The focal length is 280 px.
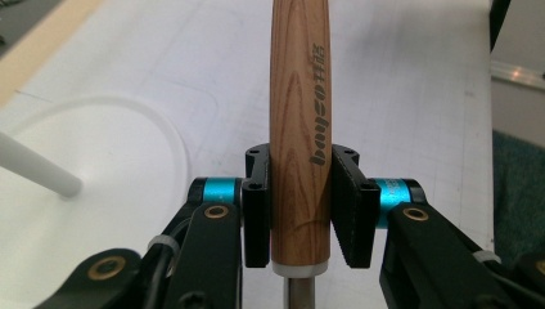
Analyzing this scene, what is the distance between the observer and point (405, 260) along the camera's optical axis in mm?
61

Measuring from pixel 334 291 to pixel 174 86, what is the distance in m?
0.264

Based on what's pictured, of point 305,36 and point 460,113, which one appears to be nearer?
point 305,36

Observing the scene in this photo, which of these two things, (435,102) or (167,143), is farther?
(435,102)

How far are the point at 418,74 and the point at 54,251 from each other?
0.403m

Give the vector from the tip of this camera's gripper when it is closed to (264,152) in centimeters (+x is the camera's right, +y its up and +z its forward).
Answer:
(-1.3, 0.8, -1.3)

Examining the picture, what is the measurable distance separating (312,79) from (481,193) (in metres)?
0.256

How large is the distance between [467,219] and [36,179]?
35.9cm

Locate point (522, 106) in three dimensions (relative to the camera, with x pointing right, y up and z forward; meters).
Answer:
(0.859, 0.166, 0.952)

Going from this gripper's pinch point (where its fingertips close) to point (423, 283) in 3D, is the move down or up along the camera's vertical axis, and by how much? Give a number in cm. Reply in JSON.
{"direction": "down", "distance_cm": 1.7}

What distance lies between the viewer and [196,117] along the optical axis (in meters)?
0.297

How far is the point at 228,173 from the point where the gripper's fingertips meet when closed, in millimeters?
163

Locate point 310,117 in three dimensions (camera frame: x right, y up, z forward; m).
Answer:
(0.012, 0.012, 0.088)

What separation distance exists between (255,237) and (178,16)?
1.249 ft

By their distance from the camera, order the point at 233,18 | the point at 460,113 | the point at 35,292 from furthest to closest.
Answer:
1. the point at 233,18
2. the point at 460,113
3. the point at 35,292

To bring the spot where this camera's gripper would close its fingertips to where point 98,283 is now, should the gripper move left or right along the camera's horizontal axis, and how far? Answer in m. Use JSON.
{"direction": "left", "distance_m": 0.041}

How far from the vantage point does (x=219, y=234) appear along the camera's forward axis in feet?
0.206

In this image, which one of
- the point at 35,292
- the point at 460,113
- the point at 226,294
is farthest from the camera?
the point at 460,113

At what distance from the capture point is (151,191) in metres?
0.248

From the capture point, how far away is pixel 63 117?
0.284 m

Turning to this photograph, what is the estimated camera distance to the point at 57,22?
36.9 centimetres

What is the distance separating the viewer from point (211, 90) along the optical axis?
0.314m

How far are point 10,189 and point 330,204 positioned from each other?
0.978ft

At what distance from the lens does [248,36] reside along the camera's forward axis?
13.97 inches

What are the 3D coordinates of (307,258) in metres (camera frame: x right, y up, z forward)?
(0.011, -0.032, 0.087)

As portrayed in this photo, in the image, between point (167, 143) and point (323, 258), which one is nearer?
point (323, 258)

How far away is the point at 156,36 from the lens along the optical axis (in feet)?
1.166
